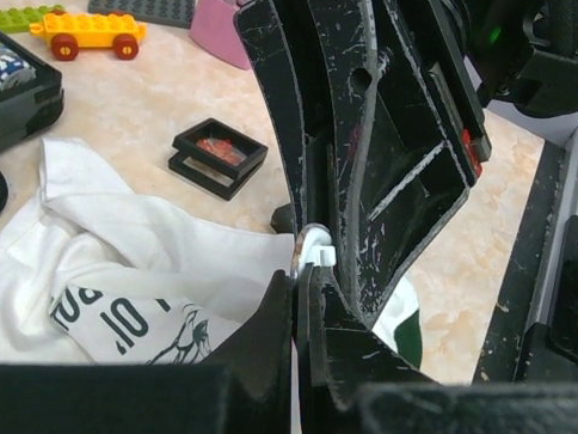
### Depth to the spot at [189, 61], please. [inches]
The camera is separated from the spot at [189, 61] by 24 in.

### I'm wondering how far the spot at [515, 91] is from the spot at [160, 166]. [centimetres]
In the real scene, the spot at [160, 166] and the spot at [515, 91] are separated by 33 cm, point to point.

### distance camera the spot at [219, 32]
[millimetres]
Relative to the camera, the spot at [219, 32] sits at a depth of 622 mm.

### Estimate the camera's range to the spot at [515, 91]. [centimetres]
Measured from the camera, the spot at [515, 91] is 26 cm away.

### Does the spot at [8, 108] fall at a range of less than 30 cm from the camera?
No.

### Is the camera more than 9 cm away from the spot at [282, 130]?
Yes.

